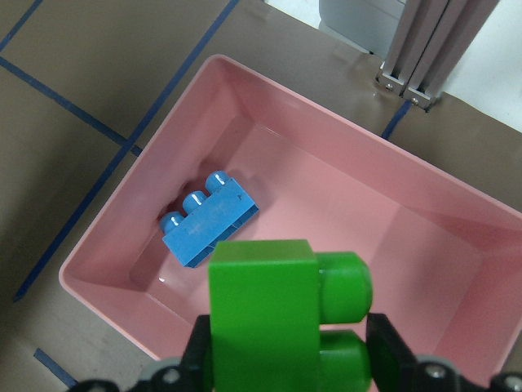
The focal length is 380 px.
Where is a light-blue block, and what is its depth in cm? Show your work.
Position in the image: (214, 216)
Opposite edges: (171, 249), (241, 187)
Size in pixels = √((241 − 171)² + (249 − 187)²) = 94 px
True size ≈ 9.4 cm
Distance from the camera = focal length × true size ÷ size in pixels = 380 × 9.4 ÷ 94 = 38.0 cm
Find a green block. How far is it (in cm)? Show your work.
Position in the image: (274, 290)
Opposite edges: (211, 316), (364, 316)
Size in pixels = 364 − 211 = 153 px
True size ≈ 5.5 cm
Distance from the camera = focal length × true size ÷ size in pixels = 380 × 5.5 ÷ 153 = 13.7 cm
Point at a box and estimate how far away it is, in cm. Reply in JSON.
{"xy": [329, 184], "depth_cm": 40.6}
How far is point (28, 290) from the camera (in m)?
0.420
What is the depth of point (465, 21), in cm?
29.5
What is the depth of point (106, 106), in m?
0.461
